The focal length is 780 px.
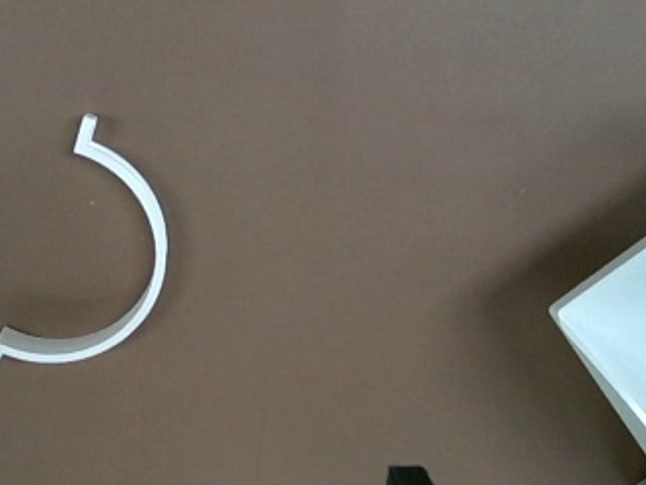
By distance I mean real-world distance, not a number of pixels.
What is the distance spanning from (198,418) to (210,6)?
302mm

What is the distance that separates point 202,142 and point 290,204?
0.077 metres

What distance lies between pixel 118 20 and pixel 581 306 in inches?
14.11

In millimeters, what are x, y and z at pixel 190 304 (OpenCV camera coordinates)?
(-97, 45, 560)

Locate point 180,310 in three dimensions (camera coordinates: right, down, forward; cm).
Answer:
(-10.4, 4.9, 56.0)

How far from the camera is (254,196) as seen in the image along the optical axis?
54.8 centimetres

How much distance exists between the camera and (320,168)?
1.808 feet

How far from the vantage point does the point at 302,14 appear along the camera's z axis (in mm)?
520

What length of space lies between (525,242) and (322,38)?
0.213m

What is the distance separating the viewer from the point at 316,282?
573 mm

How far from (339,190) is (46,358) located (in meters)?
0.241

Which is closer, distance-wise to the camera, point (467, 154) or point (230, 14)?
point (230, 14)

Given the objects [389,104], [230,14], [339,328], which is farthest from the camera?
[339,328]

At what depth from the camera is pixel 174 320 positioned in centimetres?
56.2

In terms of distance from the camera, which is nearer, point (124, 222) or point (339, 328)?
point (124, 222)

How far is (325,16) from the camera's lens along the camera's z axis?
524 mm

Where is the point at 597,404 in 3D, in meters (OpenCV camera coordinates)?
(0.210, 0.124, 0.642)

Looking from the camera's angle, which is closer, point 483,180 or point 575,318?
point 575,318

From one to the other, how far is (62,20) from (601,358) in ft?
1.396

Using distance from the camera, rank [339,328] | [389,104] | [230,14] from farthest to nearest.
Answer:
[339,328] > [389,104] > [230,14]

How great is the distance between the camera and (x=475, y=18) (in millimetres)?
543

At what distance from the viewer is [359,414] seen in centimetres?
60.8

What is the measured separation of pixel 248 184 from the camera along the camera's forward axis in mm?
545
